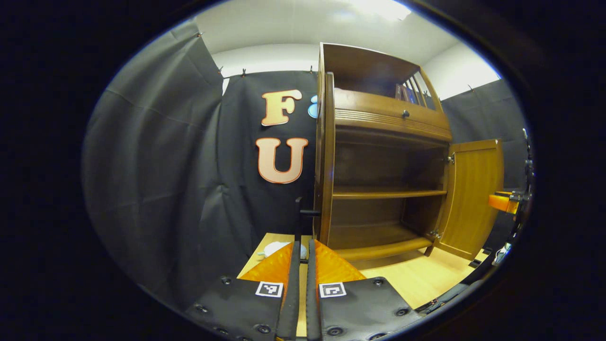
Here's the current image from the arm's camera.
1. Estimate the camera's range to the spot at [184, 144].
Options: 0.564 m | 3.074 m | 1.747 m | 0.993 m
0.564 m
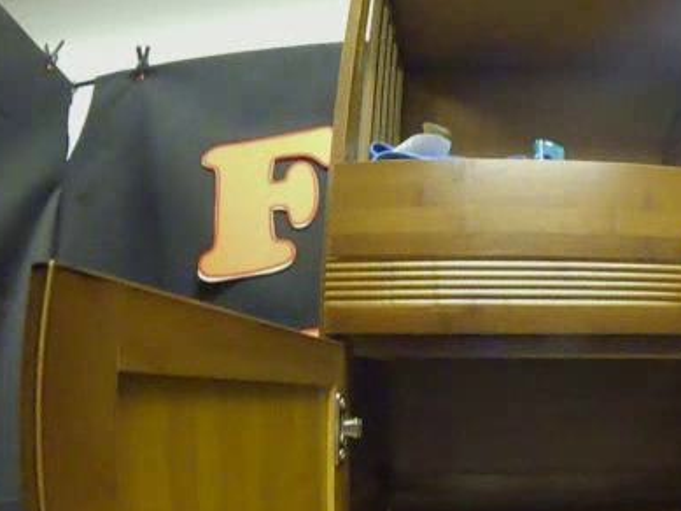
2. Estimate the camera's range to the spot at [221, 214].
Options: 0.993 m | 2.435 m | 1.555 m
0.993 m
